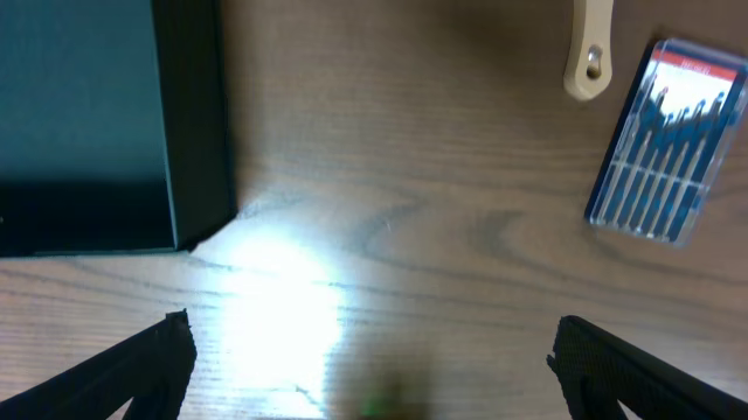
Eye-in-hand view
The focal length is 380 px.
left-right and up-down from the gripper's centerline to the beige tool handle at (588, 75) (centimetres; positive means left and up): [-15, 5]
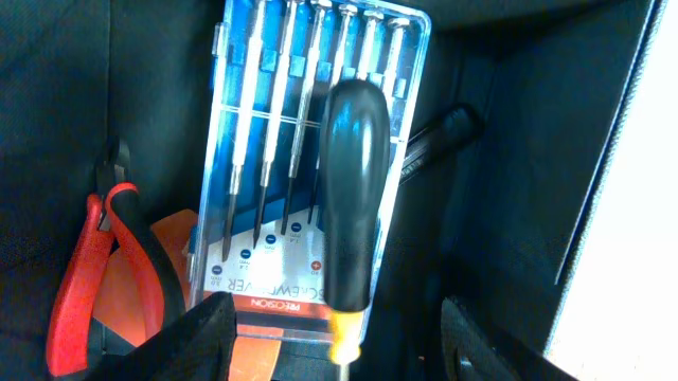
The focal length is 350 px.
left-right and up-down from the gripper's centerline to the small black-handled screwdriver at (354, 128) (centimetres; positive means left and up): [0, 4]
